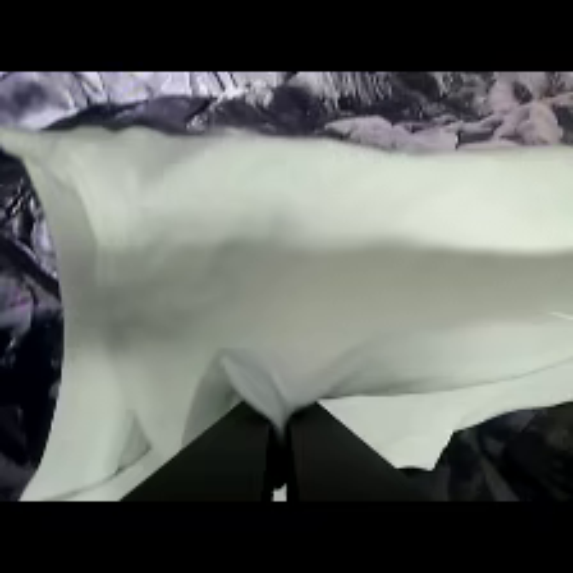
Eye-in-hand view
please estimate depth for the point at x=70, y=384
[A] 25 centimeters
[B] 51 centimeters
A
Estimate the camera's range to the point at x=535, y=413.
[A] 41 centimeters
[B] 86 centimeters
A
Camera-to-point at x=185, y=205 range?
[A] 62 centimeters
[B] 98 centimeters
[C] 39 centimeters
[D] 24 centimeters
D
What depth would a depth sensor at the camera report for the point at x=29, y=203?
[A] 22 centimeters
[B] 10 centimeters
A
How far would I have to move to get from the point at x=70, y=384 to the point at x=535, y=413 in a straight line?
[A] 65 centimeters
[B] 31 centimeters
B
